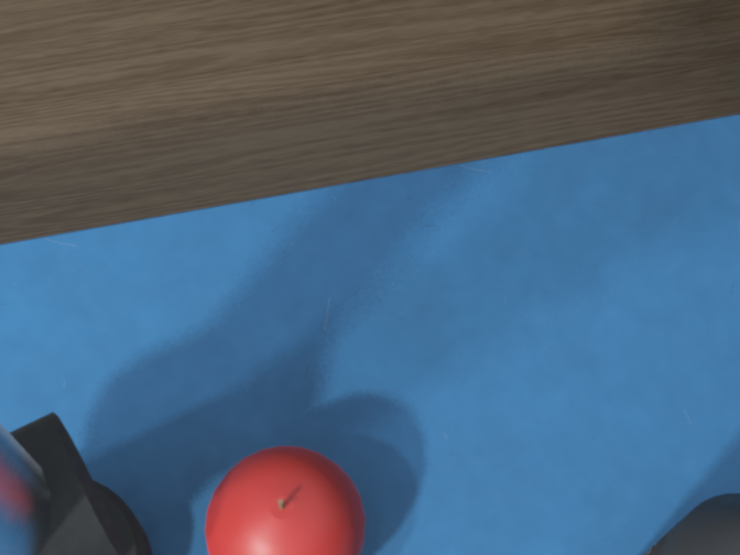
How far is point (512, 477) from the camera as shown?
0.618m

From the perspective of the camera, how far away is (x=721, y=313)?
666 mm

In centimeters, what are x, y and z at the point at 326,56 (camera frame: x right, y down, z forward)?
(-6.0, -30.4, 151.4)

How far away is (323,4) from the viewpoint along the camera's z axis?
1555mm

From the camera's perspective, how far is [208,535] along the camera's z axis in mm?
550

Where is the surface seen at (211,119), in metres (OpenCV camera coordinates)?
(-0.210, -0.210, 1.465)

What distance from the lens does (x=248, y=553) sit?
0.529 meters

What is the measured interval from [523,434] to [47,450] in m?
0.277

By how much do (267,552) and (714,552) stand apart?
20.8 centimetres

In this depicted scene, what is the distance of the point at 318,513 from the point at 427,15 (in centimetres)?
112.9

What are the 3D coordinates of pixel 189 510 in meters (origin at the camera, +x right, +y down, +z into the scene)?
(-0.099, 0.128, 0.607)

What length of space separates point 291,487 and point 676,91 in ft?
3.677

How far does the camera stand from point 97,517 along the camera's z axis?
466 mm

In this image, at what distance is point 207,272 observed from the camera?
26.49 inches

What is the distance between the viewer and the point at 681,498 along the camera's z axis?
0.614m

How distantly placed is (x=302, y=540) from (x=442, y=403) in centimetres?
14.2

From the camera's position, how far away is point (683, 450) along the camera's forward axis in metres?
0.627
